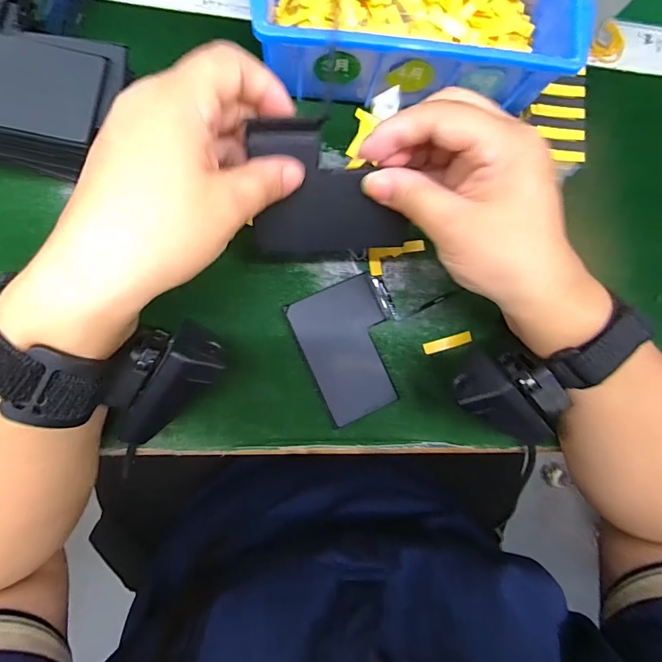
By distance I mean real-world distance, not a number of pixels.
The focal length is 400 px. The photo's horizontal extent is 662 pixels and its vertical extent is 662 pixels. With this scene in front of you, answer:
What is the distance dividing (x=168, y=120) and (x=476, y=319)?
0.222m

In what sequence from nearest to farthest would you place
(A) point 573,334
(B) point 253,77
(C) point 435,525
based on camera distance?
(B) point 253,77, (A) point 573,334, (C) point 435,525

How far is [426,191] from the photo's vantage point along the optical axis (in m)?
0.191

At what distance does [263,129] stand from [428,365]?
0.177 metres

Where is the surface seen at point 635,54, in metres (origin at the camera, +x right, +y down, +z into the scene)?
(0.243, -0.221, 0.315)

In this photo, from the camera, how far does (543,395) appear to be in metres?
0.206

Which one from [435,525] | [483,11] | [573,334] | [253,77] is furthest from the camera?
[435,525]

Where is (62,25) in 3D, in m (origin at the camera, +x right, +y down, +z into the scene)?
(-0.162, -0.184, 0.239)

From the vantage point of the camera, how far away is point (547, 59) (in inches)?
9.24

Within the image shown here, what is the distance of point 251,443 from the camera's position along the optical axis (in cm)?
25.0

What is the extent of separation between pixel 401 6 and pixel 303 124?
14.8 cm

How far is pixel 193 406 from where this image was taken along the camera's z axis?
24.3cm

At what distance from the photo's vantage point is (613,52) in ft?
1.017

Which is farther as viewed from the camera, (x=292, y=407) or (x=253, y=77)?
(x=292, y=407)

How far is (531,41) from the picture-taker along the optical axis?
0.272 metres

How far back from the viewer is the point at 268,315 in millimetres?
259

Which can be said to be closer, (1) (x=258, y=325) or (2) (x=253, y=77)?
(2) (x=253, y=77)

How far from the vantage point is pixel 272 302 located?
0.855 feet

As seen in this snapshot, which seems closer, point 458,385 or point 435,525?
point 458,385

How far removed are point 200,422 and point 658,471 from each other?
0.260m

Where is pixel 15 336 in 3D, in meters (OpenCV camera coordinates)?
(-0.115, 0.002, 0.144)

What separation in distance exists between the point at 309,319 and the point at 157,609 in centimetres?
27.9

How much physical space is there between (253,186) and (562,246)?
14.3cm
